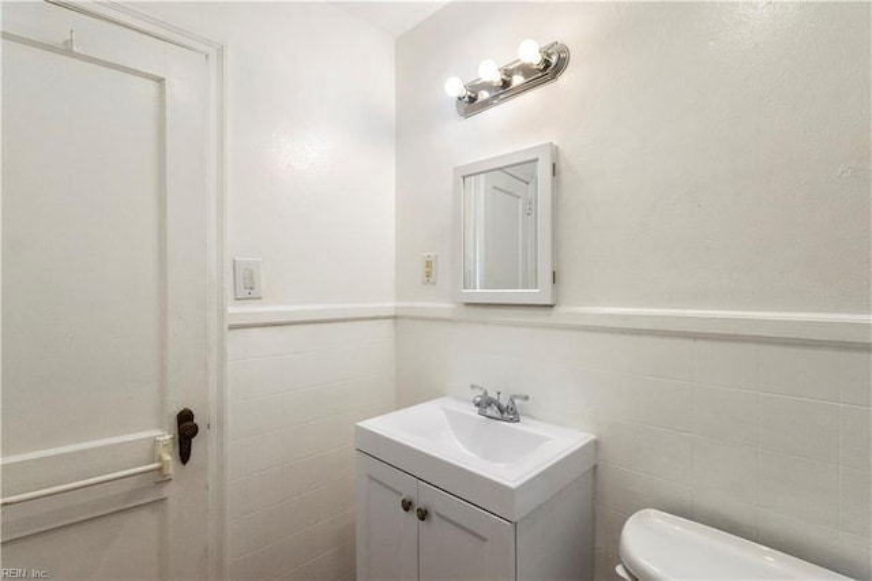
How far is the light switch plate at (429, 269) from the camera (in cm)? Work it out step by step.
Edges: (429, 252), (429, 285)
True span ≈ 13.6 cm
Span in pixels = 285 - 252 = 33 px
Focal length ≈ 410 px
Distance = focal length × true span / span in pixels = 410 × 13.6 / 33 = 169.0 cm
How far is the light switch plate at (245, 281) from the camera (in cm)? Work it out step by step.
Edges: (247, 258), (247, 300)
True span ≈ 14.3 cm
Span in pixels = 300 - 258 = 42 px
Distance = focal length × true span / span in pixels = 410 × 14.3 / 42 = 139.6 cm
